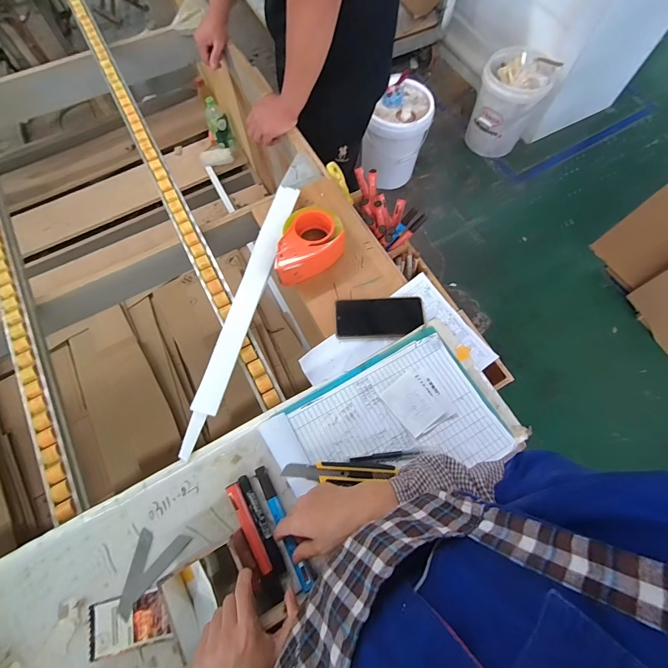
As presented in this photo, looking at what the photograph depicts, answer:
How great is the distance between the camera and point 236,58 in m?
0.904

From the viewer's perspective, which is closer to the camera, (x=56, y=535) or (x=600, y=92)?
(x=56, y=535)

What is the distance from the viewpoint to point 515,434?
1.741 feet

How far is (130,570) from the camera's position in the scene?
0.488 metres

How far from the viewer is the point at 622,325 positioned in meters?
1.507

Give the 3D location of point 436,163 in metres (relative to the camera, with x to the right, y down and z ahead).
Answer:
(0.524, -0.873, 1.794)

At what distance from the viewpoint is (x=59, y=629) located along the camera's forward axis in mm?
465

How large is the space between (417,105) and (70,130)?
62.83 inches

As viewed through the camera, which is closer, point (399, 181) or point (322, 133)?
point (322, 133)

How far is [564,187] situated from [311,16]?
167.3 centimetres

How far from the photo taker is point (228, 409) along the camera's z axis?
3.669 feet

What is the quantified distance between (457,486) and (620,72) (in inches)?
86.14

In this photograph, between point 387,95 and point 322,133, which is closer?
point 322,133

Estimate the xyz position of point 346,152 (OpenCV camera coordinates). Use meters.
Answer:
(0.036, -0.518, 1.001)

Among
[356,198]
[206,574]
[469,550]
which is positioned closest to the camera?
[469,550]

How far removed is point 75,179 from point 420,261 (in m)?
1.600

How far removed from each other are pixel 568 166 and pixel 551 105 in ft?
1.094

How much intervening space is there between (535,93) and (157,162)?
5.275 feet

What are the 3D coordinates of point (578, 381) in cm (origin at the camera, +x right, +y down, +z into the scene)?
(102.4, 19.7, 147.3)

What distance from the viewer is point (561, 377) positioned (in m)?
1.506

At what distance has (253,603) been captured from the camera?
1.258 feet

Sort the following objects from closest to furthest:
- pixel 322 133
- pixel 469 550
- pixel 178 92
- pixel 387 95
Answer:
1. pixel 469 550
2. pixel 322 133
3. pixel 387 95
4. pixel 178 92

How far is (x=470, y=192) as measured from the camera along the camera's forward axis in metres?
1.745
